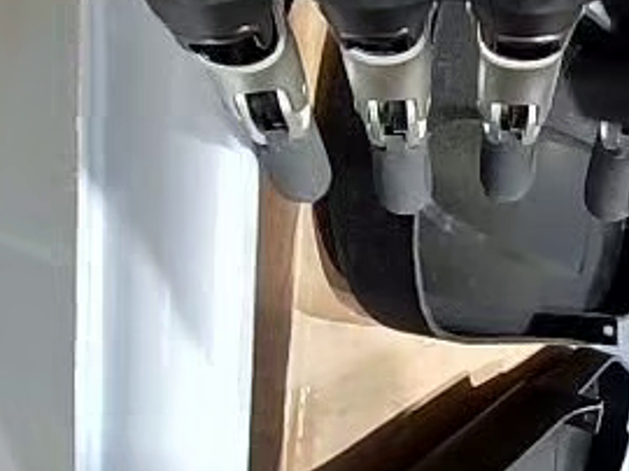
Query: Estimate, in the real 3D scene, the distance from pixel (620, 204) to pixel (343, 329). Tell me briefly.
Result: The straight-line distance between pixel (620, 204) and pixel (343, 329) is 10.9 cm.
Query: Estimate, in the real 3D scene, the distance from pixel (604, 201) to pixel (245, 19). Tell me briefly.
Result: The straight-line distance between pixel (604, 201) and pixel (245, 19) is 9.1 cm.
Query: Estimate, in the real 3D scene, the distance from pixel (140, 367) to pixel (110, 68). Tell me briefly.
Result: The straight-line distance between pixel (140, 367) and pixel (110, 68) is 6.0 cm.
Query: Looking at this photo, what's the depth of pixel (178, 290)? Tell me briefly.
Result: The camera is separated from pixel (178, 290) by 15.7 cm.
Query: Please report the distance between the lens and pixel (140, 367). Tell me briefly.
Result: From where the picture was taken, pixel (140, 367) is about 15.8 cm away.
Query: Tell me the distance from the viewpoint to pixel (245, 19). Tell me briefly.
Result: Along the camera's viewing axis, pixel (245, 19) is 11.3 cm out.
